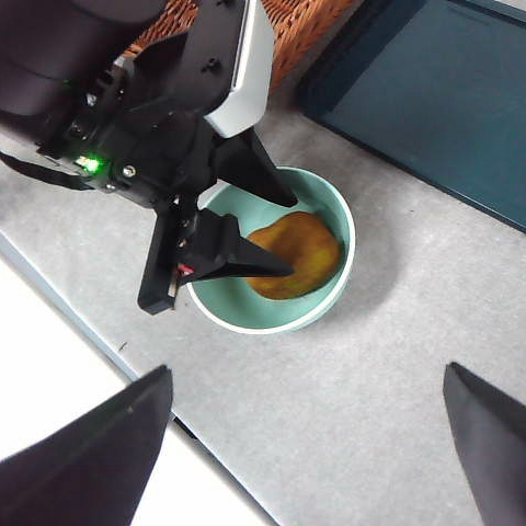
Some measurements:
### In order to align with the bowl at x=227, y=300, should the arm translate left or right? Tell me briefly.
For the bowl, it's left.

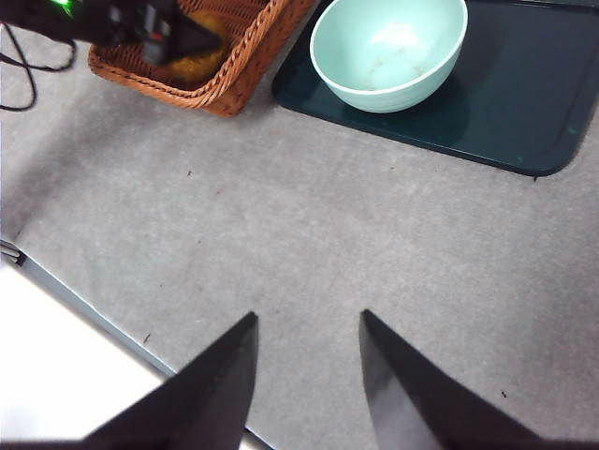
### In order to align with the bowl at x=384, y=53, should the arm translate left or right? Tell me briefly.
For the bowl, it's right.

